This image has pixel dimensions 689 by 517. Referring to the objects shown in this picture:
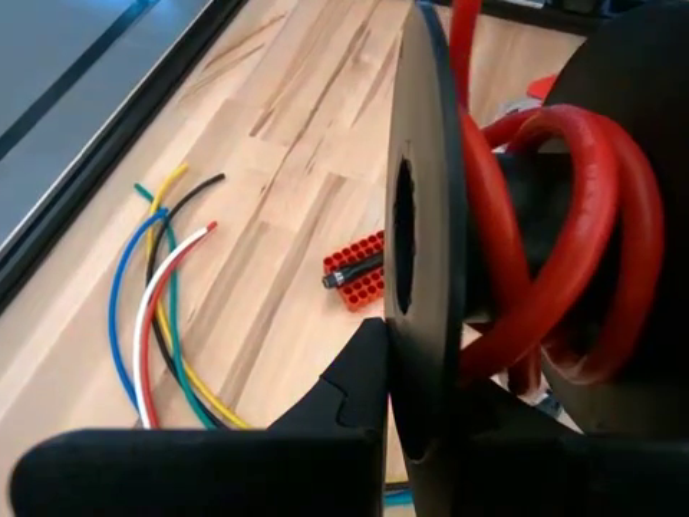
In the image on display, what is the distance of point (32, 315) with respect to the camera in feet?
1.145

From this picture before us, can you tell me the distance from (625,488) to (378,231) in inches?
13.29

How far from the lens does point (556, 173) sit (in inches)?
3.57

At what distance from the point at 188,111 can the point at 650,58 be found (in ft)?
1.442

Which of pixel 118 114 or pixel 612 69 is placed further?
pixel 118 114

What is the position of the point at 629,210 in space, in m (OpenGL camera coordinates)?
(0.048, 0.008, -0.078)

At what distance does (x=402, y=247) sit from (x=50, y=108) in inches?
75.94

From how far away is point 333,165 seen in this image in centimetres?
42.4

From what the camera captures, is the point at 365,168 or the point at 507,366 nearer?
the point at 507,366

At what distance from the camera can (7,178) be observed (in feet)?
4.837

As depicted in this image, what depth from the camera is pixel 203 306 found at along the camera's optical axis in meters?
0.354

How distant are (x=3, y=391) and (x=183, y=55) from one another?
0.350 meters

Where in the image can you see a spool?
(528, 229)

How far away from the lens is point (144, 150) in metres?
0.432

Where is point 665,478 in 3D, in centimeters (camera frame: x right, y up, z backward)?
(2.4, -1.6, -3.4)

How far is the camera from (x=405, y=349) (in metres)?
0.082

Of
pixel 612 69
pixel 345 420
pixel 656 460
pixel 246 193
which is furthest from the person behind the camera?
pixel 246 193

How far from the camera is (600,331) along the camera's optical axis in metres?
0.082
